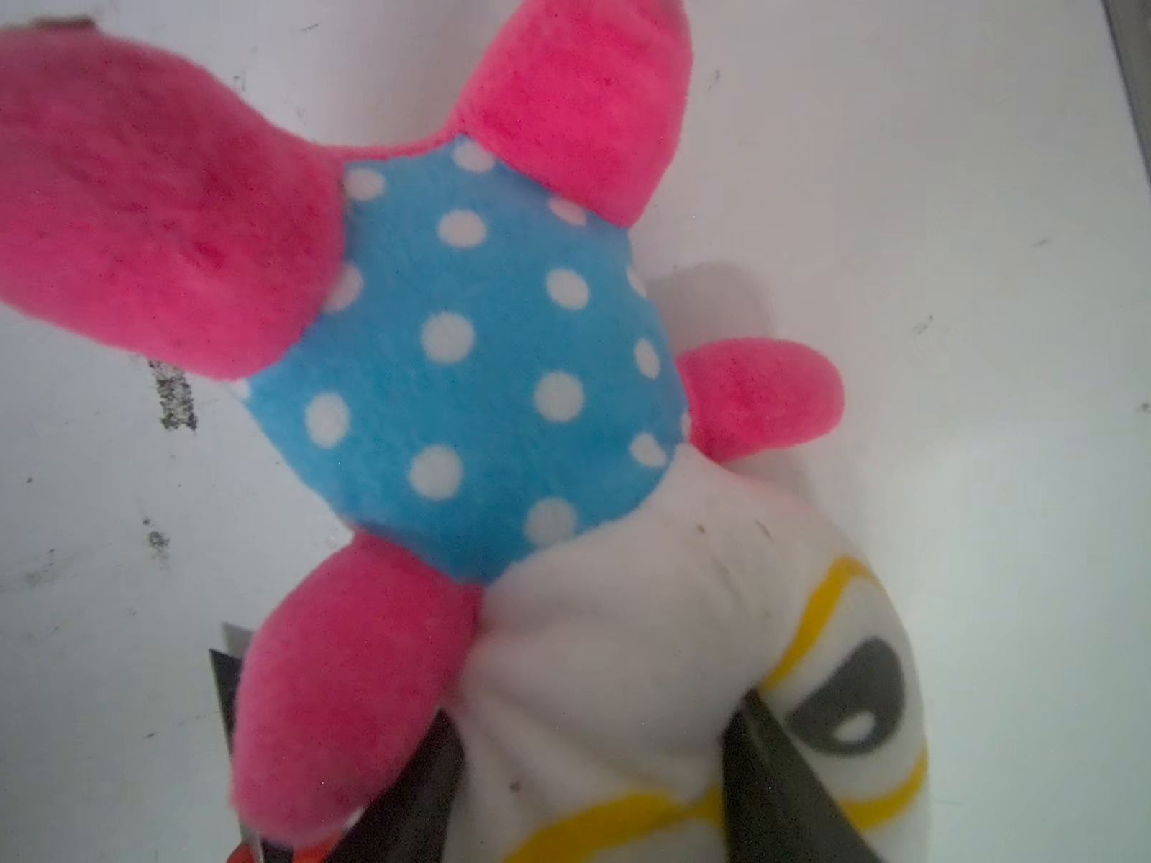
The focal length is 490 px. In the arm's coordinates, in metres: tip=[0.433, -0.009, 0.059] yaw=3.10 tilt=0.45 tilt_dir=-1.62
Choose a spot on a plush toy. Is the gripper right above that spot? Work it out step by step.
Plush toy: pixel (514, 490)
Spot straight below the gripper: (595, 701)
Error right in the image ≈ -0.013 m
Error up in the image ≈ 0.042 m
Image right, in the arm's axes = (cos(yaw), sin(yaw)) = (cos(3.10), sin(3.10)) = (-0.999, 0.042)
Image up, in the arm's axes = (-sin(yaw), cos(yaw)) = (-0.042, -0.999)
Move = error right * image right + error up * image up = -0.013 * (-0.999, 0.042) + 0.042 * (-0.042, -0.999) = (0.011, -0.043) m
New position = tip + move = (0.433, -0.009) + (0.011, -0.043) = (0.444, -0.052) m
Distance to move = sqrt(0.011^2 + (-0.043)^2) = 0.044 m
Lined up (within 0.02 m)? 0.044 >= 0.02, so no
